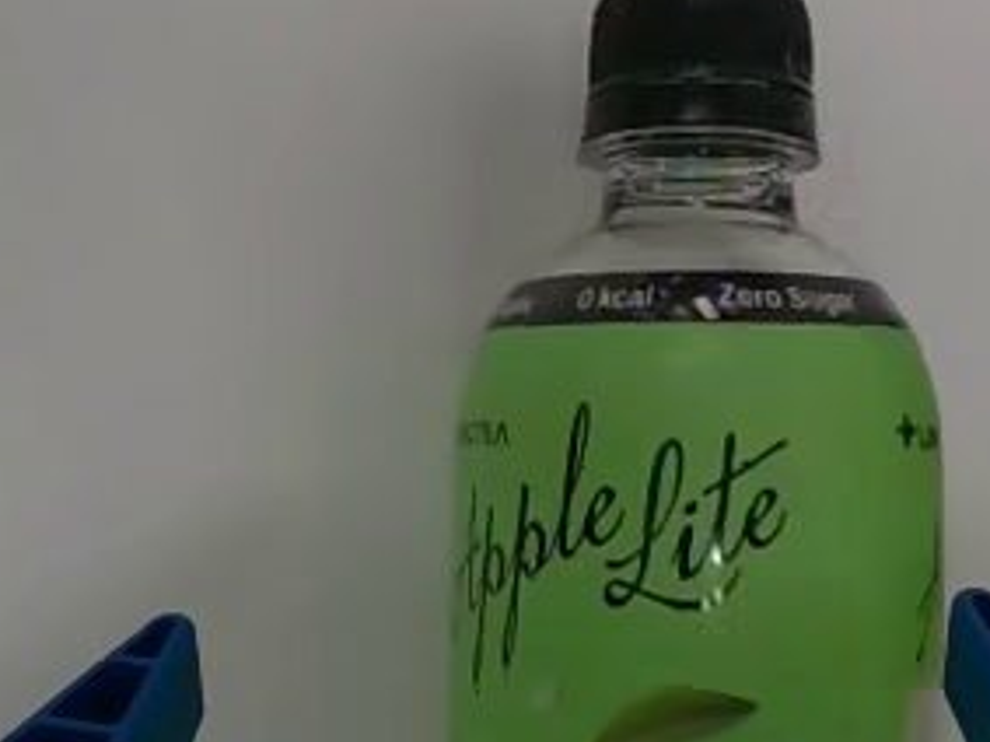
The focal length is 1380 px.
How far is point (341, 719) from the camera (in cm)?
19.3
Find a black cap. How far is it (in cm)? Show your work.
Pixel: (648, 50)
Edges: (593, 55), (809, 69)
Size in pixels = sqrt((809 - 593)^2 + (69 - 55)^2) = 216 px
Physical size ≈ 2.8 cm
Distance from the camera = focal length * physical size / size in pixels = 1380 * 2.8 / 216 = 17.9 cm
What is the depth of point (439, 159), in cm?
20.7
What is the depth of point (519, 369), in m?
0.16
